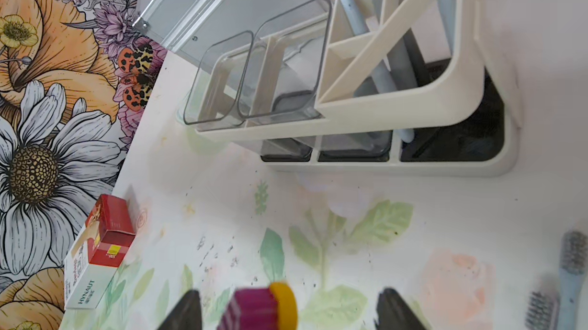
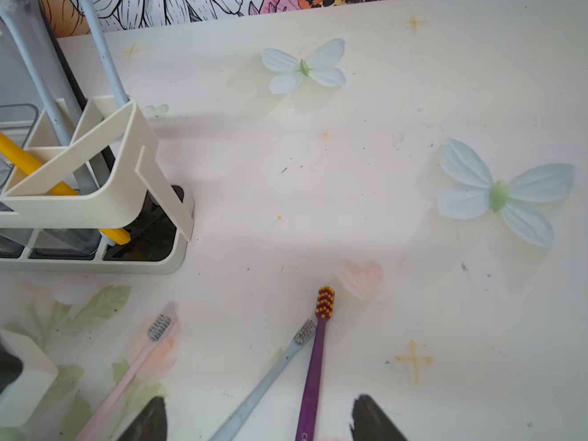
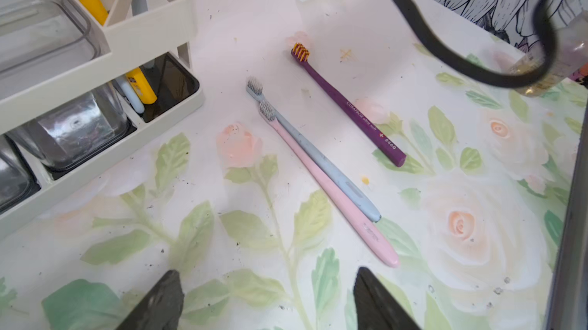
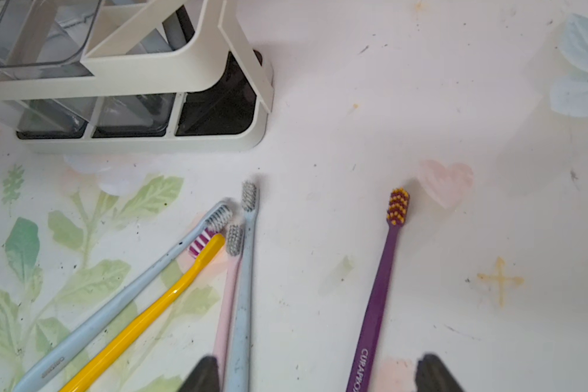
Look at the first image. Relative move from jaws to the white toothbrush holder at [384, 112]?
The TCP reaches the white toothbrush holder at [384, 112] after a tool-frame translation of 4.7 centimetres right, 1.9 centimetres up and 8.3 centimetres forward.
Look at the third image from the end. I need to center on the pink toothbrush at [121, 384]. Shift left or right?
Measured against the claw, the pink toothbrush at [121, 384] lies left.
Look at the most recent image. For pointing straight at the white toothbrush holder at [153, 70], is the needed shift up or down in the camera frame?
In the camera picture, the jaws need to travel toward the white toothbrush holder at [153, 70] by going up.
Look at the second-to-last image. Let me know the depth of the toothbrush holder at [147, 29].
The toothbrush holder at [147, 29] has a depth from the camera of 17.6 centimetres.
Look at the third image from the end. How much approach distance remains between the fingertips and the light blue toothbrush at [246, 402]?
The approach-axis offset between the TCP and the light blue toothbrush at [246, 402] is 8.4 centimetres.
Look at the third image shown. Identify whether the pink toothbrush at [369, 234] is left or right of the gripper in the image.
With respect to the fingers, the pink toothbrush at [369, 234] is located on the right.
